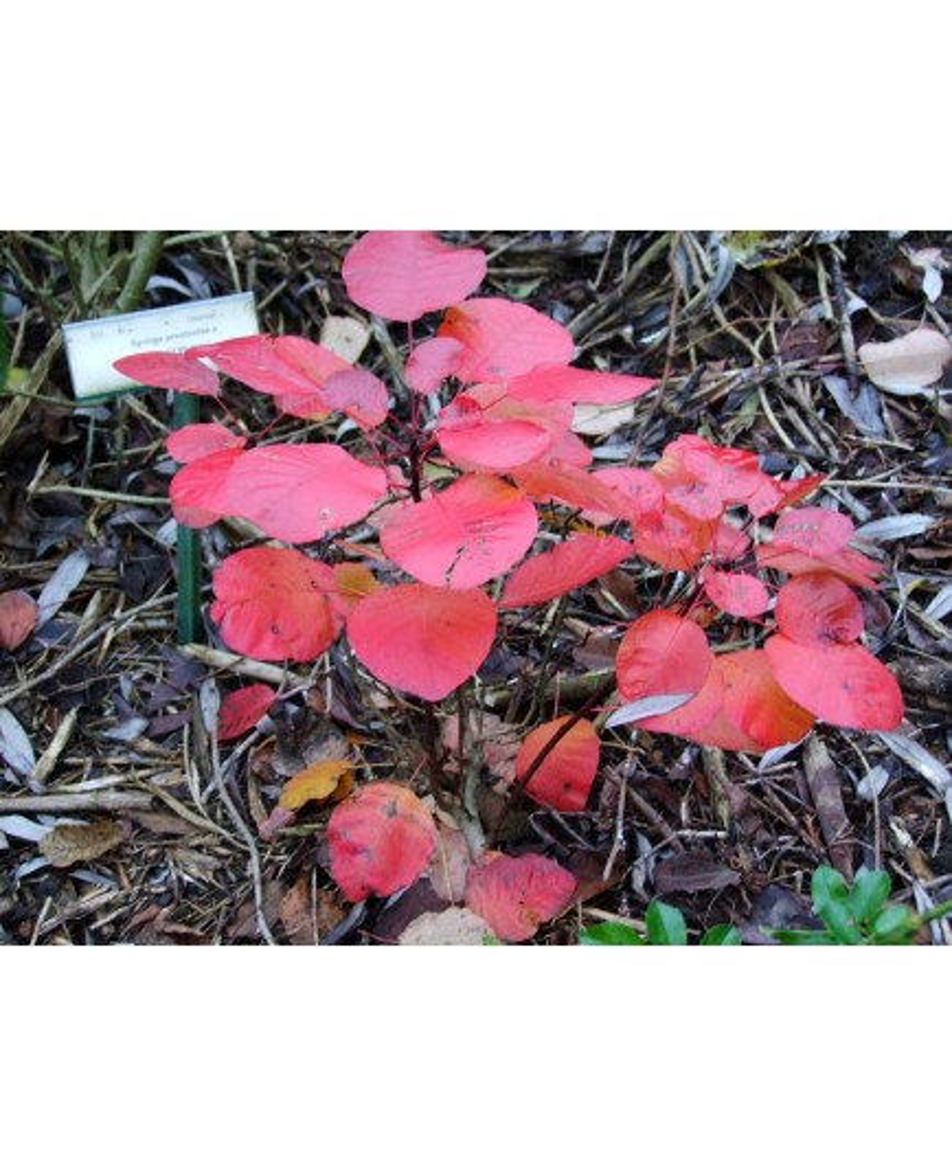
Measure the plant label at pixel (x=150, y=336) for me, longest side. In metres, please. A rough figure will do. It's about 0.13 m long.
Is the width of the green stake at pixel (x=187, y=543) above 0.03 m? nope
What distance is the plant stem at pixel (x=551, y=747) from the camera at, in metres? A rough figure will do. Maybe 1.04 m.
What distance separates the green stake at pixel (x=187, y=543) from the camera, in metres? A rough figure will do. It's 1.23 m away.
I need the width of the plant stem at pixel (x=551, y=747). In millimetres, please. Maybe 5 mm.
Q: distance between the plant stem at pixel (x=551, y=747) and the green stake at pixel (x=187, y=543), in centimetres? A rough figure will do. The distance is about 32 cm.
